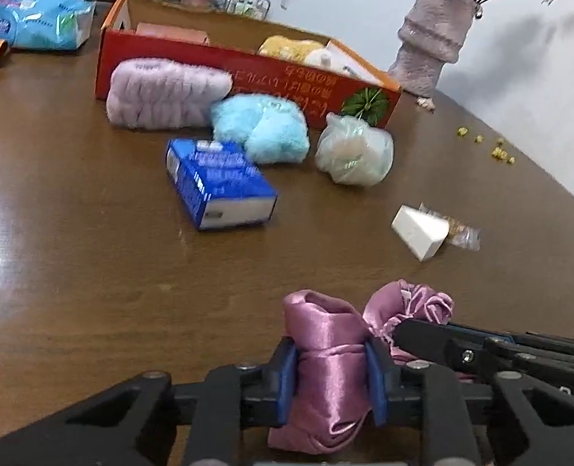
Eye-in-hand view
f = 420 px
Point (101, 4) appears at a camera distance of 3.826 metres.
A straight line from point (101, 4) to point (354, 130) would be 4.764 metres long.
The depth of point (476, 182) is 0.512 metres.
